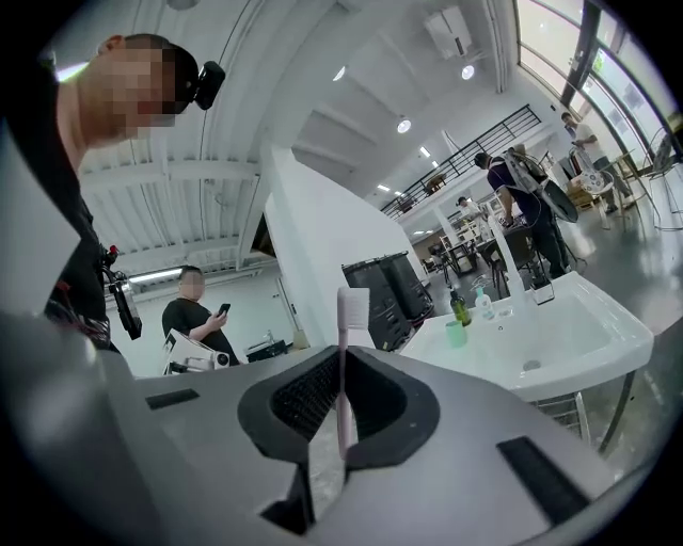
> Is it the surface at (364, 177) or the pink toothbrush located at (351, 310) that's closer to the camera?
The pink toothbrush located at (351, 310)
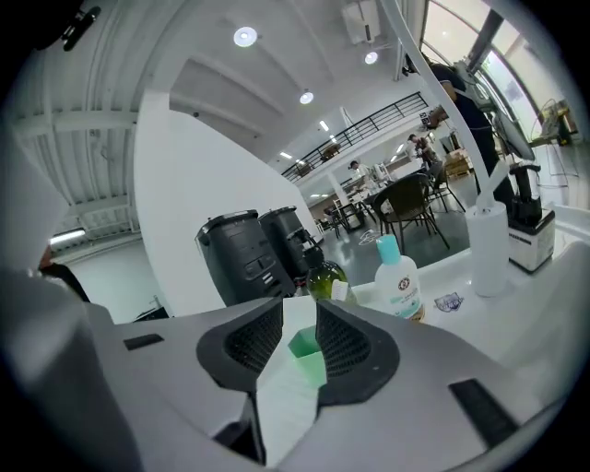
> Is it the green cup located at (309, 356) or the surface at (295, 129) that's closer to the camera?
The green cup located at (309, 356)
